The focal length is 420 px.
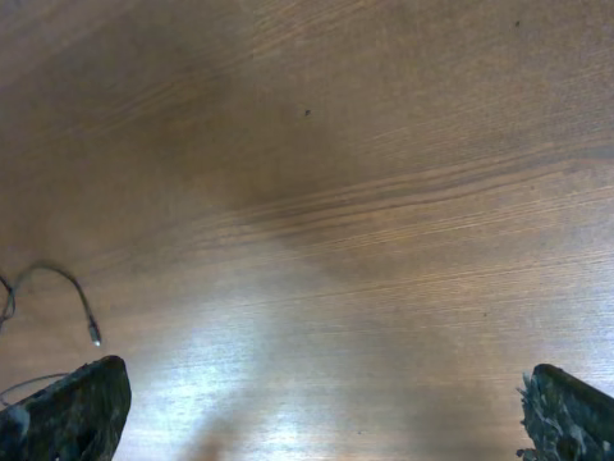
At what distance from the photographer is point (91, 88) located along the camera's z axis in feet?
1.605

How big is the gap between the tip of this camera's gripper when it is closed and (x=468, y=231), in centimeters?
29.7

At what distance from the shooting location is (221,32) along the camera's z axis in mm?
407

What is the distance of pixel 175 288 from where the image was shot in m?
0.511

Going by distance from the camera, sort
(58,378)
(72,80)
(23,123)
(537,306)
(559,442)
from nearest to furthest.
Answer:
(559,442)
(537,306)
(72,80)
(23,123)
(58,378)

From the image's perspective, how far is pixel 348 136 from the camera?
38.0cm

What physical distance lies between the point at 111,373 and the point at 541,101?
0.340m

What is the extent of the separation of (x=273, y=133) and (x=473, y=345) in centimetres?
27.8

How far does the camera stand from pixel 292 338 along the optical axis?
46.0 centimetres

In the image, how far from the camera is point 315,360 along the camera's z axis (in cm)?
45.5

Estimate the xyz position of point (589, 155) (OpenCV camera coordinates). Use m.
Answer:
(0.218, -0.058, 0.306)

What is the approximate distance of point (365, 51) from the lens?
356mm

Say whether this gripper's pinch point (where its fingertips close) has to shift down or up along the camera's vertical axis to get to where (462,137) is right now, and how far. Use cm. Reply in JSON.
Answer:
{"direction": "up", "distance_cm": 11.2}

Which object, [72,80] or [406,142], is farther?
[72,80]

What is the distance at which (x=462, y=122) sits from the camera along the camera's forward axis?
337mm

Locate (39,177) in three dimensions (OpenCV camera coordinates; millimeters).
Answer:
(-349, -70, 561)

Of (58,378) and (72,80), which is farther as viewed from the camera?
(58,378)

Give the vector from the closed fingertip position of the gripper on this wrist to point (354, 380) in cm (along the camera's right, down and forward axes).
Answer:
(4.6, 12.6, 34.6)

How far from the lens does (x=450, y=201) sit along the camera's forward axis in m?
0.356

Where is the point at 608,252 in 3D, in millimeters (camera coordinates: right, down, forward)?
(241, 18, 316)

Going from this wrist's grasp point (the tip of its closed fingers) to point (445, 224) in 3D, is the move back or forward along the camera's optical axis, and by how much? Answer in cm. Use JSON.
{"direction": "forward", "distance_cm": 26.8}

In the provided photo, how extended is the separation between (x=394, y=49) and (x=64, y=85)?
0.394 meters

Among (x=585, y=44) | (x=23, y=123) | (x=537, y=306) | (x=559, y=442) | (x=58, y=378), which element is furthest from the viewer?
(x=58, y=378)

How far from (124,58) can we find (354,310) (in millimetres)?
366

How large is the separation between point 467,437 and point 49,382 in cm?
61.7

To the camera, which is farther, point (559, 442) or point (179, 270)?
point (179, 270)

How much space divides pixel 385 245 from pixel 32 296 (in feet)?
1.769
